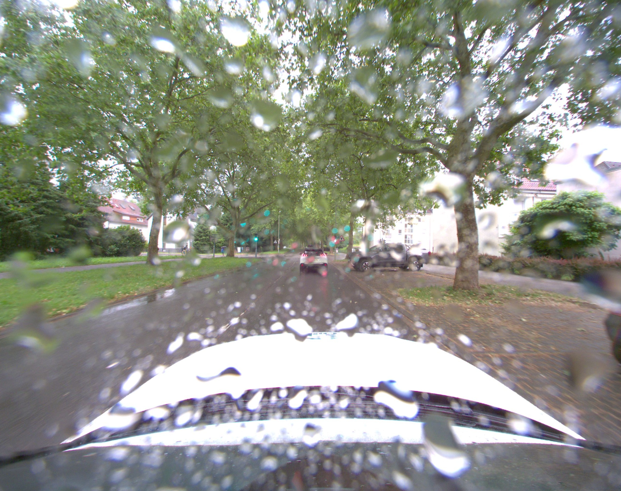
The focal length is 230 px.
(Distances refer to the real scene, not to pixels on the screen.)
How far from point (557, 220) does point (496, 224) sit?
10873 millimetres

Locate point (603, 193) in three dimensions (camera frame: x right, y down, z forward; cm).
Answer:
(1782, -309, 1433)

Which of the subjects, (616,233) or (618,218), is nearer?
(618,218)

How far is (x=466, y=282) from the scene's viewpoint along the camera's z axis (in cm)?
693

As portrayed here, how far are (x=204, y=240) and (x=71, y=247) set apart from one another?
25.4 meters

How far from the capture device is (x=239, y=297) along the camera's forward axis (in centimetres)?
709

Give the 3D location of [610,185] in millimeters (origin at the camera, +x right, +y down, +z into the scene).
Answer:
(17881, -3502, 14034)

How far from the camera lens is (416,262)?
15048 millimetres

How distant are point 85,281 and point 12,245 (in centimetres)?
1961

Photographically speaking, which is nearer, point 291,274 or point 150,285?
point 150,285

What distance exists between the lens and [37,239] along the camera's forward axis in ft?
66.0

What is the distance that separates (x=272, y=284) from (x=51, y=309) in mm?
6052

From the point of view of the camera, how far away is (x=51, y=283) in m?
7.91

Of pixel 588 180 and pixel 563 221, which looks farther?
pixel 588 180

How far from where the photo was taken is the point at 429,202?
19570mm

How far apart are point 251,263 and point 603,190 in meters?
25.2

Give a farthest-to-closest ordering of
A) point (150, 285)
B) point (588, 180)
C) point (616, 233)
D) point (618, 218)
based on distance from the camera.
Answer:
point (588, 180) > point (616, 233) > point (618, 218) > point (150, 285)

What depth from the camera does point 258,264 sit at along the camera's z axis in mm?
20524

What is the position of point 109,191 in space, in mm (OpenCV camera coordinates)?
(-16365, -4113, 18490)

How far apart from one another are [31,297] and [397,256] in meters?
15.4

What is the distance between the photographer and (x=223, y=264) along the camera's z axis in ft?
58.0

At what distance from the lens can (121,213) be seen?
5484 centimetres

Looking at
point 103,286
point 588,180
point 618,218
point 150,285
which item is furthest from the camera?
point 588,180
